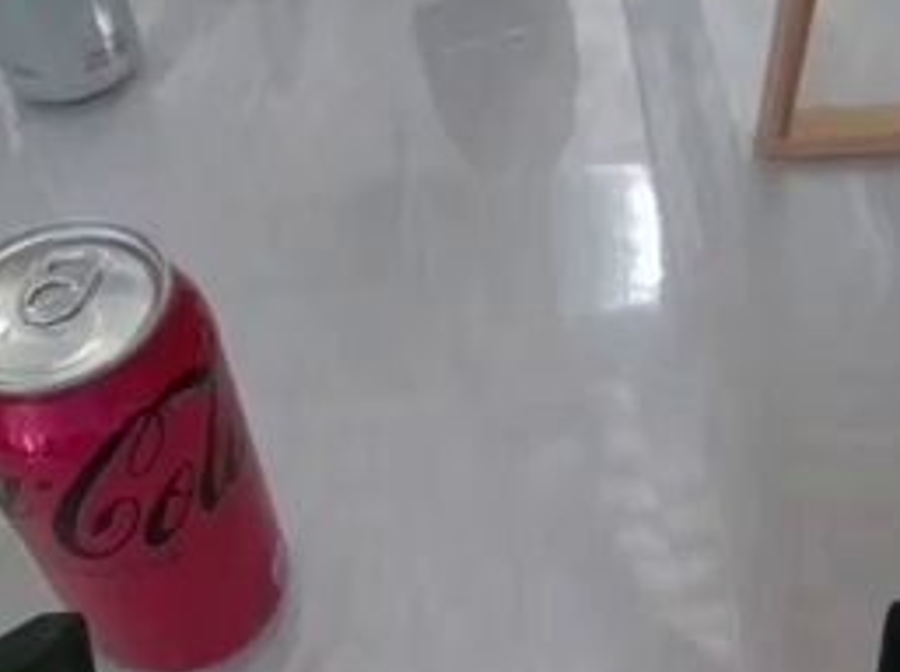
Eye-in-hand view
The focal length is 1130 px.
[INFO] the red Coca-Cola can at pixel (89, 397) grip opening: 60 mm
